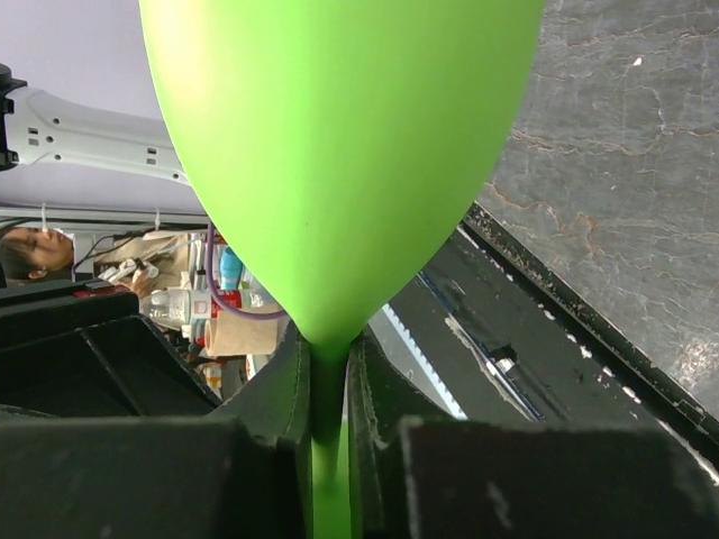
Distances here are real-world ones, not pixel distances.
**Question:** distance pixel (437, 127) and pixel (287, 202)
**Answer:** 2.8cm

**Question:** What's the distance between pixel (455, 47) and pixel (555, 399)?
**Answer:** 28.4cm

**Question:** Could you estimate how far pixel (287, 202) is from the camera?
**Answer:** 8.4cm

